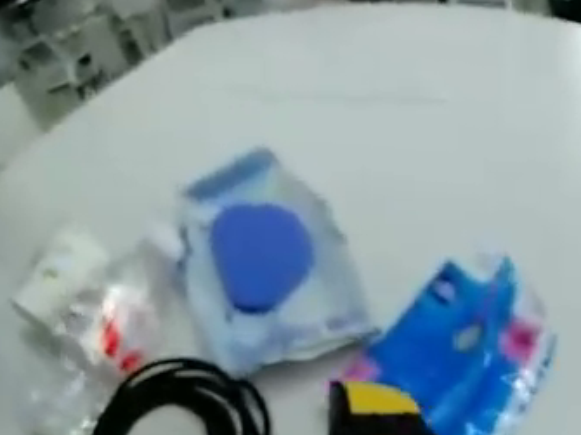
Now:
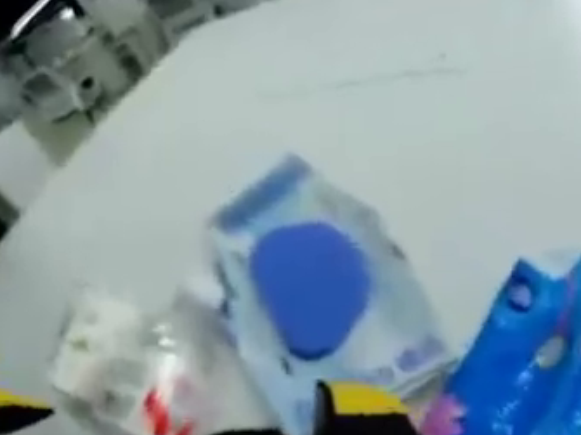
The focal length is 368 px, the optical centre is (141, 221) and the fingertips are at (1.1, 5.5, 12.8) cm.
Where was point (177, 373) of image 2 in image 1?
[133, 306]
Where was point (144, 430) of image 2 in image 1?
[97, 346]
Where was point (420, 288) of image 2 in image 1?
[355, 269]
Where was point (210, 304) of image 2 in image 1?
[171, 257]
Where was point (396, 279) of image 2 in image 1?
[336, 259]
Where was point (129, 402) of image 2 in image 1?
[87, 321]
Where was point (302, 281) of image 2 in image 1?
[254, 250]
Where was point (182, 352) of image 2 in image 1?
[140, 290]
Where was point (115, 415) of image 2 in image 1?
[73, 330]
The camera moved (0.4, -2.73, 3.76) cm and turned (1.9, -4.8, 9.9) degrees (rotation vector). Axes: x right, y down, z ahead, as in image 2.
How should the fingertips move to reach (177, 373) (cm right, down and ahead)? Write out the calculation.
In image 1: (133, 306)
Lens distortion: too large to triangulate
Depth ≈ 19.7 cm
Right of the camera ≈ 2.1 cm
Down from the camera ≈ 8.7 cm
From the fingertips = (right, down, depth) - fingertips = (2.1, 8.7, 19.7) - (1.1, 5.5, 12.8) = (1.0, 3.2, 6.9) cm
Between the fingers? no
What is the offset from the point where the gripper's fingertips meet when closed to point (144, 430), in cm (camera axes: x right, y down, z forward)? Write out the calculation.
In image 1: (97, 346)
Lens distortion: too large to triangulate
Depth ≈ 17.6 cm
Right of the camera ≈ 0.2 cm
Down from the camera ≈ 11.3 cm
From the fingertips = (right, down, depth) - fingertips = (0.2, 11.3, 17.6) - (1.1, 5.5, 12.8) = (-0.9, 5.8, 4.8) cm
Between the fingers? no
